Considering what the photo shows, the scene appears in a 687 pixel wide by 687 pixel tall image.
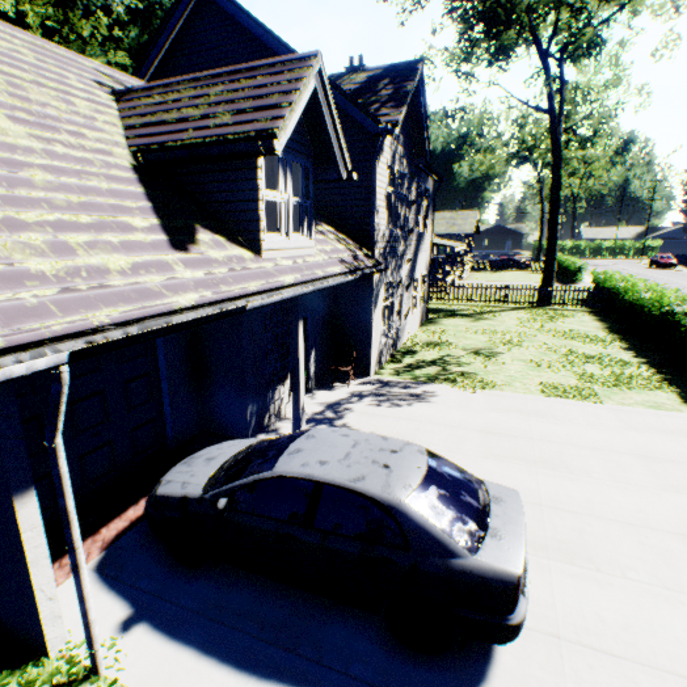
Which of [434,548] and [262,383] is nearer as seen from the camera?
[434,548]

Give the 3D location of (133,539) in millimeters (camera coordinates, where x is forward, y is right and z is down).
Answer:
(5764, -3036, 2827)

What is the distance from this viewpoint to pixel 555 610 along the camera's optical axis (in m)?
4.91

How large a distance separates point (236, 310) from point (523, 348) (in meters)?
14.2

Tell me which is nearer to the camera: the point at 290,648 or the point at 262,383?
the point at 290,648

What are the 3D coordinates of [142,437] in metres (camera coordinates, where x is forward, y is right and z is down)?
(7.66, -3.83, 1.79)

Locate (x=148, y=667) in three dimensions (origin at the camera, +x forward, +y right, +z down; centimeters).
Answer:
(400, -196, 327)

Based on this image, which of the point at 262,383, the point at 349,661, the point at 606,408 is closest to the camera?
the point at 349,661

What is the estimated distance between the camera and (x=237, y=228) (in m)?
6.82

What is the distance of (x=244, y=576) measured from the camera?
17.1 ft

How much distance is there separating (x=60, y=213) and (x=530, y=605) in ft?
22.4

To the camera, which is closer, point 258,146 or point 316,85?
point 258,146

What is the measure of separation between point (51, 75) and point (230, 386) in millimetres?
6252

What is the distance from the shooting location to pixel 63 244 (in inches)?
155

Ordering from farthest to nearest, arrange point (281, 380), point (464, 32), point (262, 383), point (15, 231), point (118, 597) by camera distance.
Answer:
point (464, 32) → point (281, 380) → point (262, 383) → point (118, 597) → point (15, 231)

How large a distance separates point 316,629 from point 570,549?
3.68 meters

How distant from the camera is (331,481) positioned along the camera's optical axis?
4.59 m

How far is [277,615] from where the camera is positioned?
4.66 meters

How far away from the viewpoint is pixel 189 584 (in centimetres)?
504

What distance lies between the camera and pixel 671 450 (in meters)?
8.76

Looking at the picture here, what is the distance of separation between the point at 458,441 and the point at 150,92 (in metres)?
9.13

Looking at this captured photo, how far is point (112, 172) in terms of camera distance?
5690 mm

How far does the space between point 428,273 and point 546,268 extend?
9.07m
